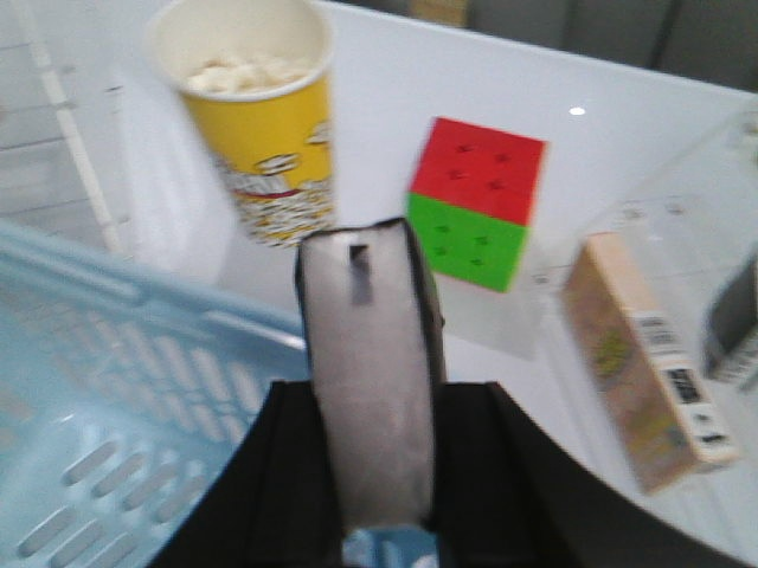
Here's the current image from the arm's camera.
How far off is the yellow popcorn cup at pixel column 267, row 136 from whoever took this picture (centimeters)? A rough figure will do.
Somewhere near 36 centimeters.
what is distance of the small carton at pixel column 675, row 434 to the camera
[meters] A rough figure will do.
0.33 meters or so.
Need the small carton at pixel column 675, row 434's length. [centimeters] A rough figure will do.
15 centimeters.
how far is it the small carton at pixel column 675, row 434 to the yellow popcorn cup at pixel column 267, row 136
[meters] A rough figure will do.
Around 0.30 meters.
